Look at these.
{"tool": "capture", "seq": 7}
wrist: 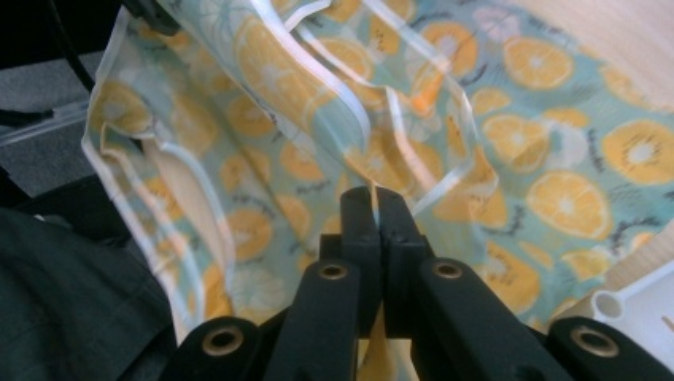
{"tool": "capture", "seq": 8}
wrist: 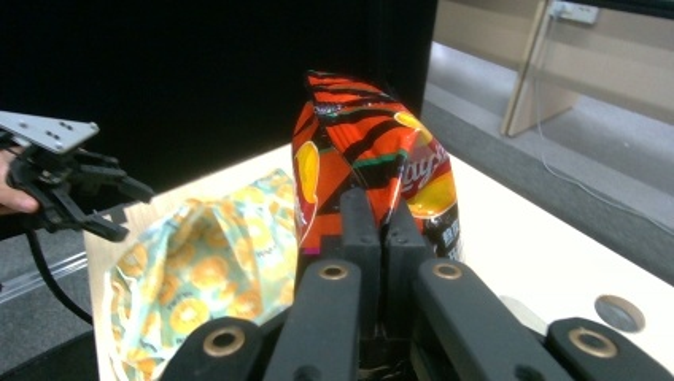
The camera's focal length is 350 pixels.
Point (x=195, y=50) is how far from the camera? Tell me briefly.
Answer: Looks like 42.8 inches.
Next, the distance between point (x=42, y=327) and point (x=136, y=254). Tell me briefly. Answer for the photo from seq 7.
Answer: About 3.0 inches.
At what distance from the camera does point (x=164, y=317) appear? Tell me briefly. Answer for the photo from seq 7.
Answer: Around 10.6 inches.
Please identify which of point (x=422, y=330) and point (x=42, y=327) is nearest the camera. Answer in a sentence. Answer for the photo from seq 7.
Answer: That would be point (x=422, y=330).
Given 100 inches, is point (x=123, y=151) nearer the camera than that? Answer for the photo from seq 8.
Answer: Yes.
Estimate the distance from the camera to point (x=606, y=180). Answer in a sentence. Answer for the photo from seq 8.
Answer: That's 58.3 inches.
